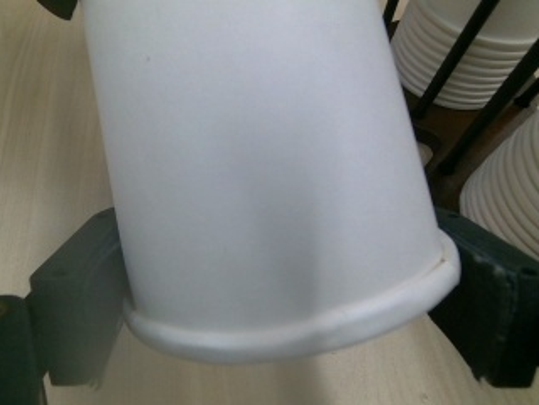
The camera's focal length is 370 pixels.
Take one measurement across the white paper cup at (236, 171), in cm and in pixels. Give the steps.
Actual size ≈ 6.3 cm
Edge pixels: (112, 189), (417, 146)
Size in the image = √((417 - 112)² + (189 - 146)²) = 308 px
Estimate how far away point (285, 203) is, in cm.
6.3
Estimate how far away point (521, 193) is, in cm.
14.0
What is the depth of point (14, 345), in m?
0.06
